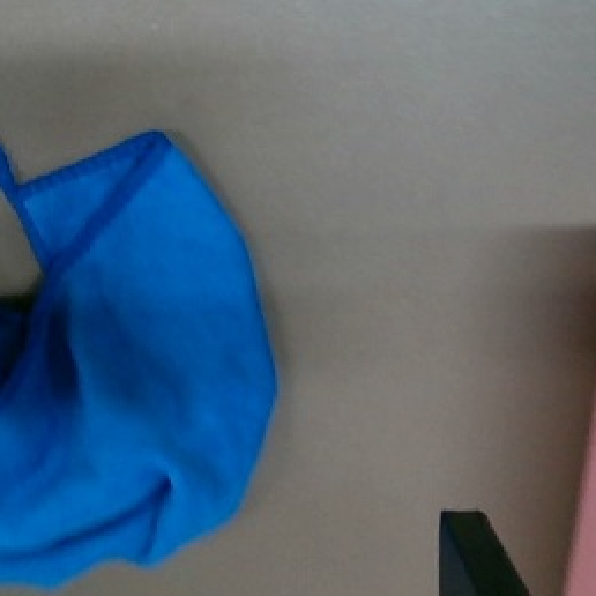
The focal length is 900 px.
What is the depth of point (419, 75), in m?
0.312
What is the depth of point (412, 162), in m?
0.319
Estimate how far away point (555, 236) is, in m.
0.324
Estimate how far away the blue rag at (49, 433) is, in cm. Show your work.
True size ≈ 14.8 cm
Opposite edges: (42, 585), (63, 170)
Size in the image = √((63 - 42)² + (585 - 170)²) = 416 px
Depth = focal length · true size / size in the image = 900 · 14.8 / 416 = 32.0 cm
